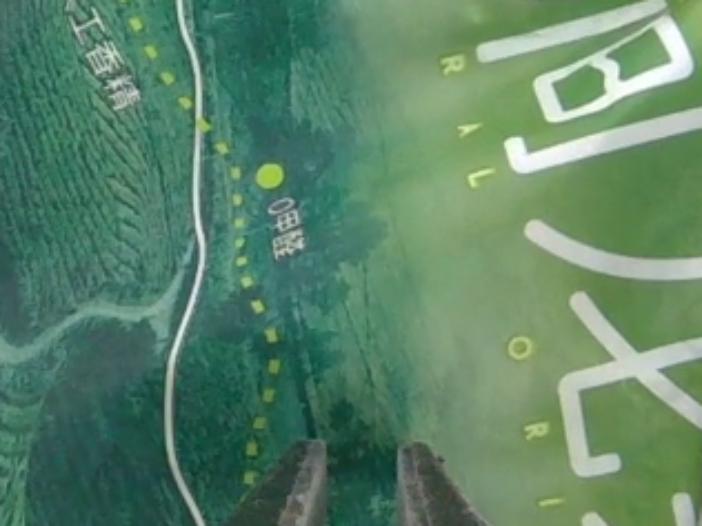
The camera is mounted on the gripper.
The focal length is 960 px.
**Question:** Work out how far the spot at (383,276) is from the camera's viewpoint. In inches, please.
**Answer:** 5.9 in.

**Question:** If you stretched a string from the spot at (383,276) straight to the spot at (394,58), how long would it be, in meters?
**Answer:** Looks like 0.035 m.

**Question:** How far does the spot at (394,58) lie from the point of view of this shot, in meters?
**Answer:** 0.156 m from the camera.

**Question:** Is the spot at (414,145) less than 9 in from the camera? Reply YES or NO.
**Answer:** YES

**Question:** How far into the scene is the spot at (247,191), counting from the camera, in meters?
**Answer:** It's 0.157 m away.

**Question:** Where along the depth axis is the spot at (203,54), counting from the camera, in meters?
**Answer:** It's 0.162 m away.

